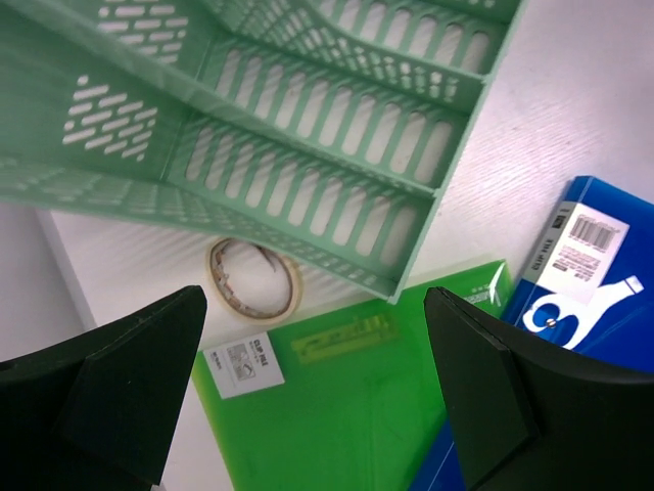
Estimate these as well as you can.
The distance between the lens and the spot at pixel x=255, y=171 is 38.7 centimetres.
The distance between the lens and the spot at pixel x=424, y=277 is 35.7 centimetres.
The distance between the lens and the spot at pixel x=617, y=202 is 30.2 centimetres.
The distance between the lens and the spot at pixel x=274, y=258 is 38.7 centimetres.
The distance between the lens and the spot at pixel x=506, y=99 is 33.5 centimetres.
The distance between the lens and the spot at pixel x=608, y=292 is 30.6 centimetres.
